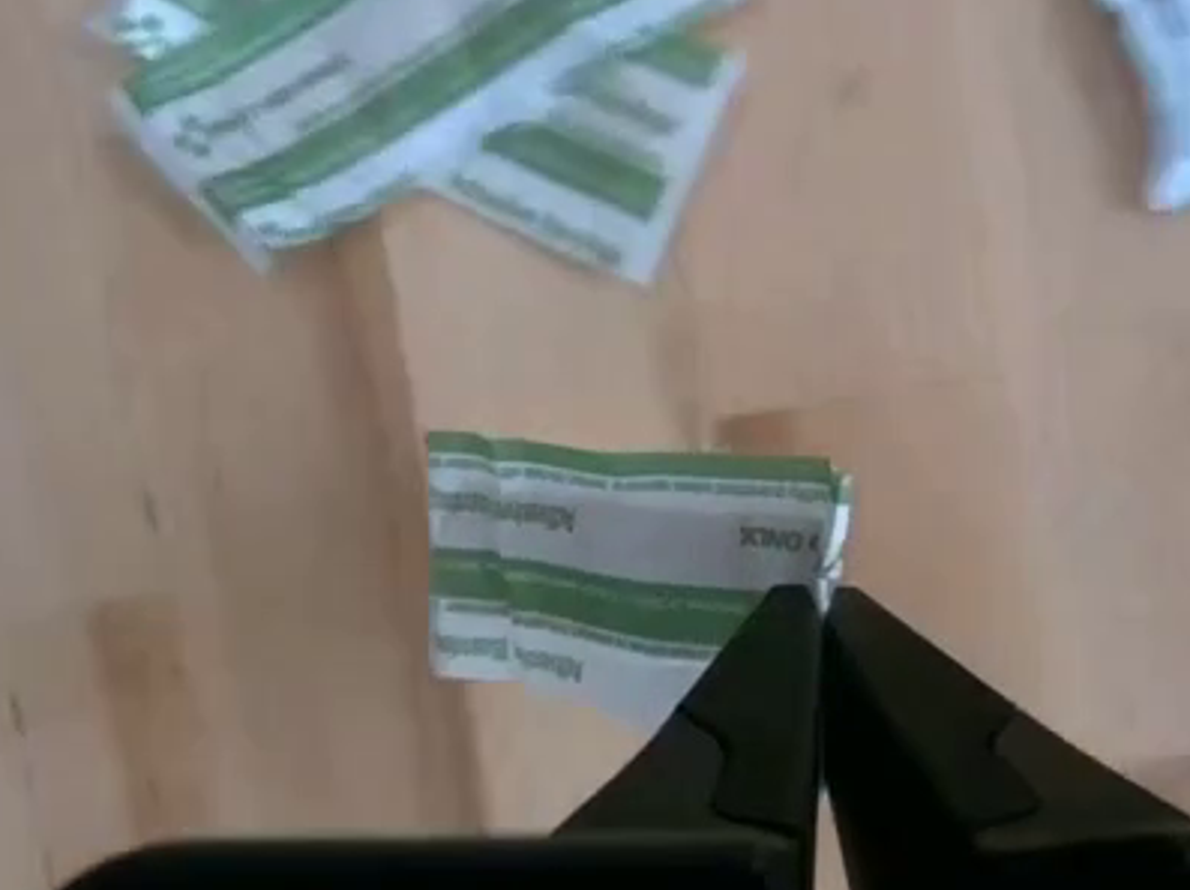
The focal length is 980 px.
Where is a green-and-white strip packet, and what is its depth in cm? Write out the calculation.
Pixel: (606, 555)
Edge pixels: (622, 716), (641, 452)
Size in pixels = √((641 - 622)² + (716 - 452)²) = 265 px
True size ≈ 3.7 cm
Depth = focal length · true size / size in pixels = 980 · 3.7 / 265 = 13.7 cm
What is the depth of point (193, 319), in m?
0.14
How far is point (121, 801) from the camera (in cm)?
15.0
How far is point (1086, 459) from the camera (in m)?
0.14
